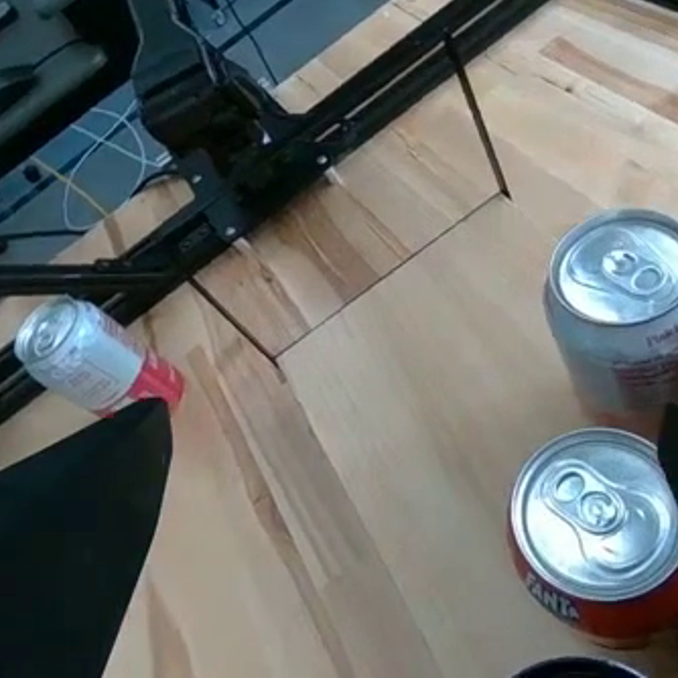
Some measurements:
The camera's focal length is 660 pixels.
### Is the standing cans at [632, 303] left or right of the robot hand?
It's right for the standing cans at [632, 303].

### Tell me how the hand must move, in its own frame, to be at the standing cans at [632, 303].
It's 0.085 m right, 0.026 m down and 0.132 m forward in the gripper's frame.

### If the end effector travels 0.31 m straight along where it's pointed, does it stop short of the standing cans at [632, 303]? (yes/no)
No.

